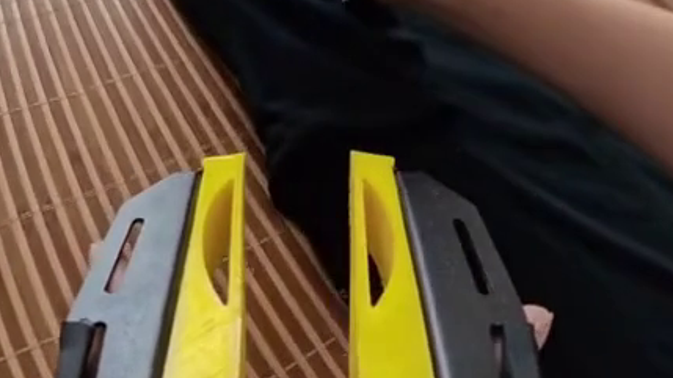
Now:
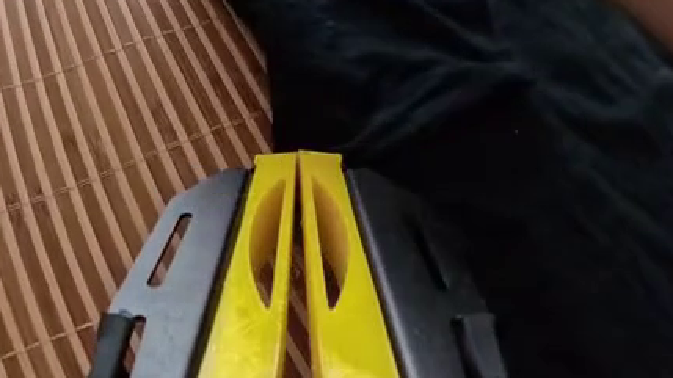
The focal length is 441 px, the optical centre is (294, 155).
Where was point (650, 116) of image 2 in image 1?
[587, 133]
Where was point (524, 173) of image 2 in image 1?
[475, 183]
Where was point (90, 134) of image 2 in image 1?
[95, 152]
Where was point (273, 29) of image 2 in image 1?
[253, 64]
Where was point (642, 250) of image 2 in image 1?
[588, 247]
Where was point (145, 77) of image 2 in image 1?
[142, 104]
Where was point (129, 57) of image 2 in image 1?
[127, 87]
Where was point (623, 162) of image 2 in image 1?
[564, 173]
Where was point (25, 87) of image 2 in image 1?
[33, 110]
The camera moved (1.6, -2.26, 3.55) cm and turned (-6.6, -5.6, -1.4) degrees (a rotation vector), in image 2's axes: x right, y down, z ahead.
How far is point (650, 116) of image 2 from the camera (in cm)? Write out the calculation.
In image 1: (587, 133)
Lens distortion: too large to triangulate
Depth by eye ≈ 31.8 cm
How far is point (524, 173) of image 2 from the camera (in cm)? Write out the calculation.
In image 1: (475, 183)
Lens distortion: too large to triangulate
Depth by eye ≈ 27.1 cm
